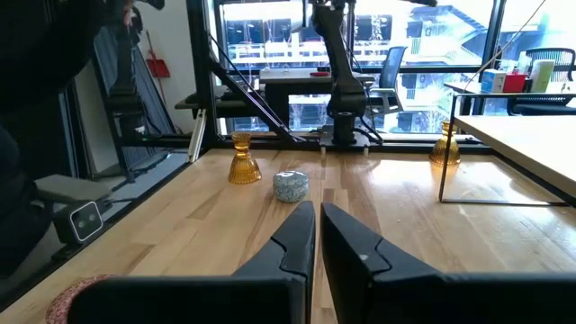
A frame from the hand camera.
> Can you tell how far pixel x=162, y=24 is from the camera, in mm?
It's about 3384 millimetres away.
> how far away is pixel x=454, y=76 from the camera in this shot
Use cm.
Somewhere near 336.0 centimetres.
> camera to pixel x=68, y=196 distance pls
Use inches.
17.6 inches, roughly.
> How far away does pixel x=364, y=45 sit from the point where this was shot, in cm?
The depth is 347.5 centimetres.
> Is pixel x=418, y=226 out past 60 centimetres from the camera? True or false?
False
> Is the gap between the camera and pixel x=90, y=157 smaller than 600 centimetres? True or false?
True
